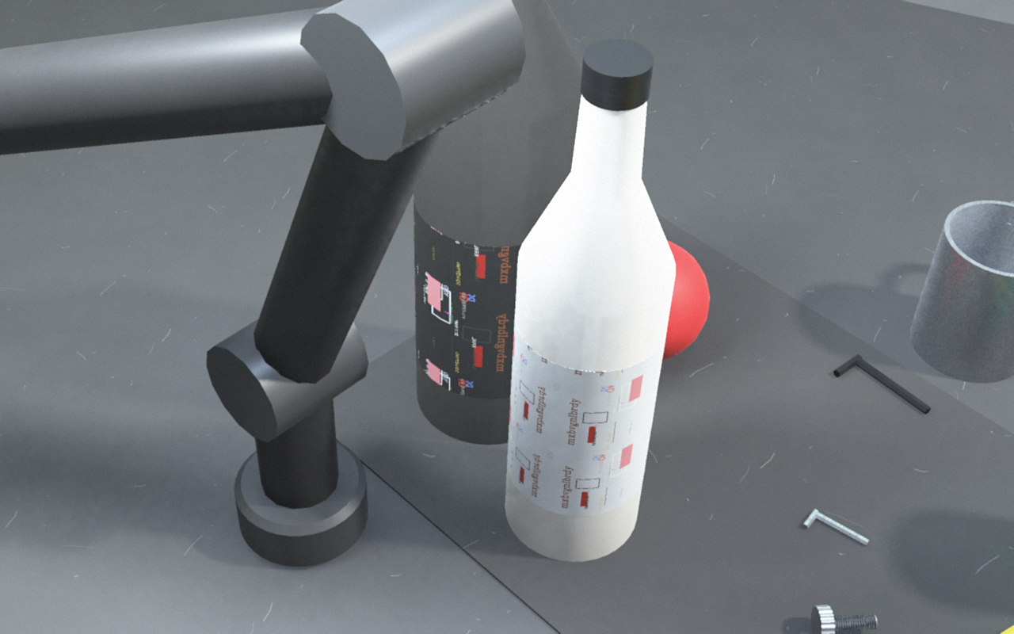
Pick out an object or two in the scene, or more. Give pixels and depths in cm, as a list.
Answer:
- mug (970, 296): 82.8 cm
- hex key (833, 525): 77.4 cm

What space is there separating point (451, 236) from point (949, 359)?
35.4 cm

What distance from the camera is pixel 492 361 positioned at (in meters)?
0.765

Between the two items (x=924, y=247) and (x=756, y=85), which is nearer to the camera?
(x=924, y=247)

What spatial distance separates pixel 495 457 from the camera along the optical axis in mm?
806

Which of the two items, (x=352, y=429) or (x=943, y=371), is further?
(x=943, y=371)

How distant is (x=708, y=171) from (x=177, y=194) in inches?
15.48

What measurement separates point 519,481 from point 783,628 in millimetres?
162

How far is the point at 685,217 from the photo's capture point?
38.68 inches

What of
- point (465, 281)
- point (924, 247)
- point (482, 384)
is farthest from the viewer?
point (924, 247)

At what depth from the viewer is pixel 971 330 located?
84.2 centimetres

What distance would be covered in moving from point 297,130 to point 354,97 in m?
0.587

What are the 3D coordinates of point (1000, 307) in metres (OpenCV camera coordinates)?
(0.300, -0.006, 0.824)

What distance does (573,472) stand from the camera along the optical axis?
2.302ft

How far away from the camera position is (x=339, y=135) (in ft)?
1.608

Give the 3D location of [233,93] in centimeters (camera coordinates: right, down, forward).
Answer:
(-9.9, -8.1, 49.2)

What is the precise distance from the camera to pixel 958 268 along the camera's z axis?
82.6 cm

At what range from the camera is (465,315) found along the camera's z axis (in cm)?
74.4
